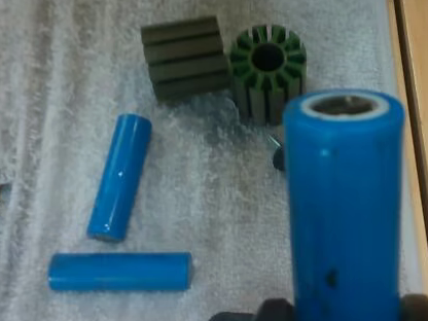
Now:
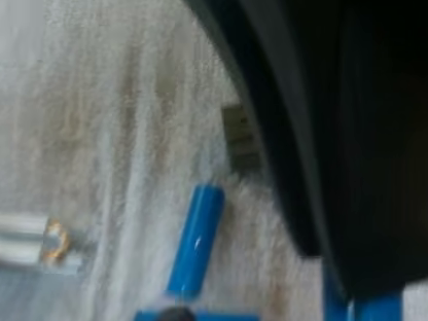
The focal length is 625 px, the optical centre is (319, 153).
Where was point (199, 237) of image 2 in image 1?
[121, 169]
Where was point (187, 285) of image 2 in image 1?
[112, 224]
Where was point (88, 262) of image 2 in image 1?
[3, 204]
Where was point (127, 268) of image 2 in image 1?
[45, 207]
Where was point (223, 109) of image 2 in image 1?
[144, 29]
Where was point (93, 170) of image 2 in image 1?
[4, 105]
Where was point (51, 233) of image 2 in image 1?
out of view
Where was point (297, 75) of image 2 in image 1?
moved
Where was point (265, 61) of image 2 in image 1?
moved
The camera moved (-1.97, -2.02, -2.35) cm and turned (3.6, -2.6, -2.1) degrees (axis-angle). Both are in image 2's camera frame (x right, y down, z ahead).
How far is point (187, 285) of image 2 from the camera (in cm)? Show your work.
In image 1: (112, 224)
Lens distortion: small
With the camera's turn undone = (112, 224) rotated by (-3.6, 2.6, 2.1) degrees = (138, 256)
Disparity in x = 138 - 187 = -49 px
Pixels from centre = 138 - 319 = -181 px
Depth = (focal length * move right - pixels from centre * move ahead) / disparity = (625 * (-1.97) - (-181) * (-2.35)) / (-49) = (-1231.25 - 425.35) / (-49) = -1656.6 / (-49) = 33.8 cm
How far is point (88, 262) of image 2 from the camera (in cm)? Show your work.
In image 1: (3, 204)
Lens distortion: small
With the camera's turn undone = (3, 204) rotated by (-3.6, 2.6, 2.1) degrees = (34, 231)
Disparity in x = 34 - 88 = -54 px
Pixels from centre = 34 - 319 = -285 px
Depth = (focal length * move right - pixels from centre * move ahead) / disparity = (625 * (-1.97) - (-285) * (-2.35)) / (-54) = (-1231.25 - 669.75) / (-54) = -1901 / (-54) = 35.2 cm
